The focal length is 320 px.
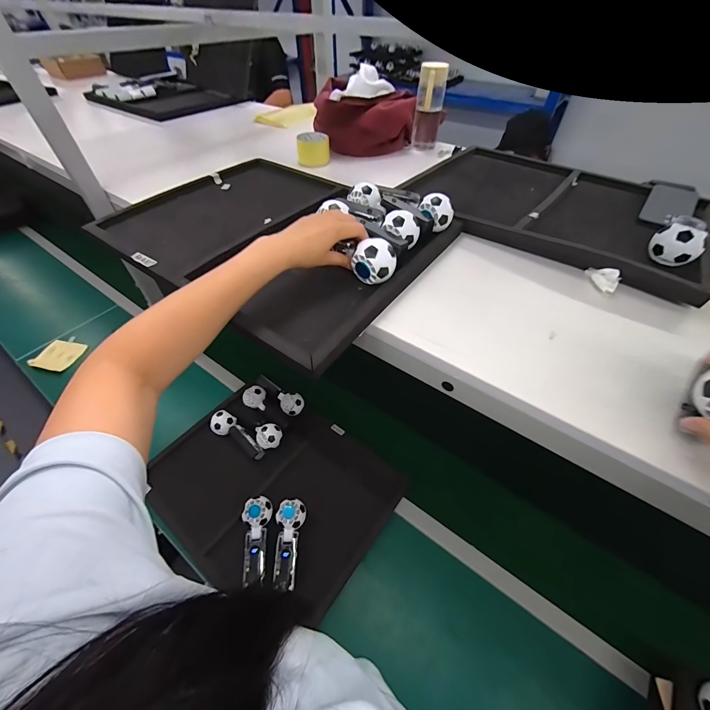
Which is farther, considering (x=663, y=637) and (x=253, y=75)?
(x=253, y=75)

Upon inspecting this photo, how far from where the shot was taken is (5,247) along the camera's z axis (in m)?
1.842

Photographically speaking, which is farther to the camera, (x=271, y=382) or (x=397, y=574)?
(x=271, y=382)

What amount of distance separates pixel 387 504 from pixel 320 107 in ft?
3.410

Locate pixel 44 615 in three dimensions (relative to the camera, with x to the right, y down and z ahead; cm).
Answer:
(-13.8, 11.6, 14.0)

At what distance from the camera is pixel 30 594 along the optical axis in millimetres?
141

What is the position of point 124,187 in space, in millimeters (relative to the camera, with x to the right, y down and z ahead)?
(-595, -431, 814)

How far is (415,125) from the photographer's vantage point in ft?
3.029

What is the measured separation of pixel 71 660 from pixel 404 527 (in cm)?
68.3

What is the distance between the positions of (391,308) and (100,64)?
8.169 ft

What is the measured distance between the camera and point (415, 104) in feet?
2.909

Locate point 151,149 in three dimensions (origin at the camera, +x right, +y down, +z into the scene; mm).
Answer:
(-663, -669, 1031)

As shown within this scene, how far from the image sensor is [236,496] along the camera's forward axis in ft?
2.547

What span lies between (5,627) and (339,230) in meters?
0.440

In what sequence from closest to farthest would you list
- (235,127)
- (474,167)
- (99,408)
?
(99,408) → (474,167) → (235,127)

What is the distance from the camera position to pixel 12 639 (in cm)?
13.1

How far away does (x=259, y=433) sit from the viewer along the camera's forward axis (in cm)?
84.1

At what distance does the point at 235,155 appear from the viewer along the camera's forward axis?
102.2 centimetres

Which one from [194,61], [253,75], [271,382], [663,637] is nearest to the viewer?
[663,637]

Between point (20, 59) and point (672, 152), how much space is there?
2141mm

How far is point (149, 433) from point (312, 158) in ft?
2.722

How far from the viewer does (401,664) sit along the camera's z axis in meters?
0.594
